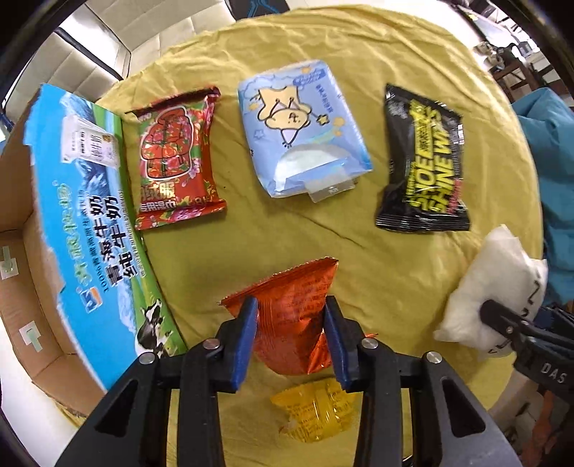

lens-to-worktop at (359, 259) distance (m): 0.118
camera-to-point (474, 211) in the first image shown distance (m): 0.105
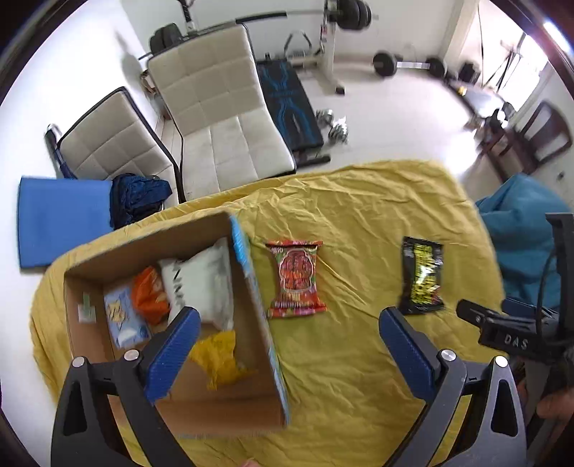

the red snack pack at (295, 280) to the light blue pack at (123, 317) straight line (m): 0.275
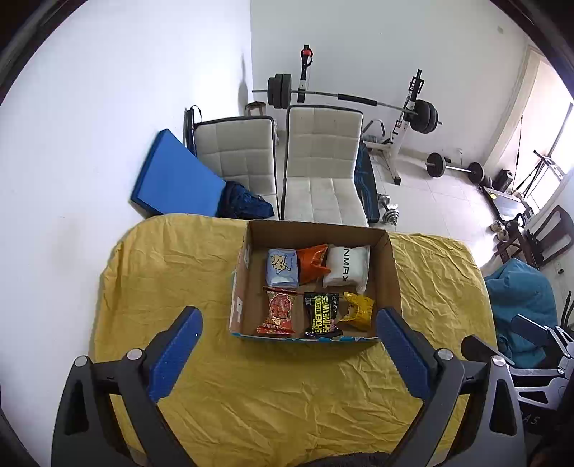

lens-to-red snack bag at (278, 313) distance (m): 0.433
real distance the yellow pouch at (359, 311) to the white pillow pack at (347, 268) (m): 0.095
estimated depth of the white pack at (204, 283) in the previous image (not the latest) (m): 0.250
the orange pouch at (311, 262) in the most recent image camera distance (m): 0.472
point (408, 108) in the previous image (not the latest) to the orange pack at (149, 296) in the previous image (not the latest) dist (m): 1.917
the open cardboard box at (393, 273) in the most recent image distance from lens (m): 0.426
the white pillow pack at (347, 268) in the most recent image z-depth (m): 0.462
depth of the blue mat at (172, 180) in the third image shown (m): 0.658
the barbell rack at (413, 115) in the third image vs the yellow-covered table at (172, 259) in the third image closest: yellow-covered table
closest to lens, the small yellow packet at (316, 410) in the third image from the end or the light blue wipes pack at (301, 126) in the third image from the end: light blue wipes pack
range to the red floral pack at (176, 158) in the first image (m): 0.107
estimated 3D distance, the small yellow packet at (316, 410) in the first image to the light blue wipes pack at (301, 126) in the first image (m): 0.187
